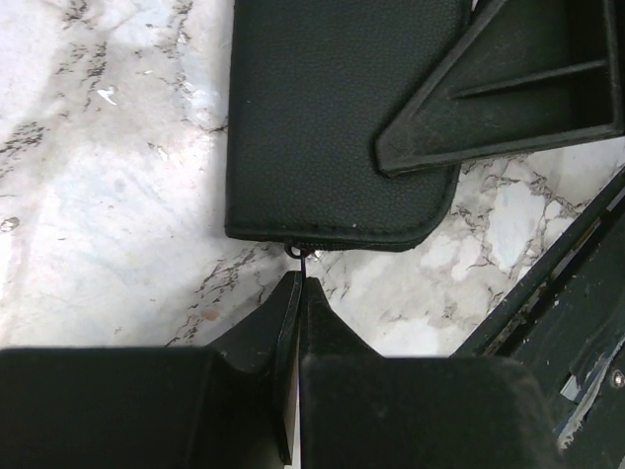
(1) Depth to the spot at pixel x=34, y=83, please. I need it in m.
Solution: 0.122 metres
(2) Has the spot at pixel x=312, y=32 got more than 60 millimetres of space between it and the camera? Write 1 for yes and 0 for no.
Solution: 1
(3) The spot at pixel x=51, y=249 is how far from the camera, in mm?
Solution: 121 millimetres
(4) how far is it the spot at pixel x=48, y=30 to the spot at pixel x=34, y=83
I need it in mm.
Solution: 19 millimetres
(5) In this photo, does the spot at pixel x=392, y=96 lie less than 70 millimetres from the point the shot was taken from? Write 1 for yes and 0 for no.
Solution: 0
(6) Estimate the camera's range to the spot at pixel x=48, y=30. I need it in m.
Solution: 0.125 metres
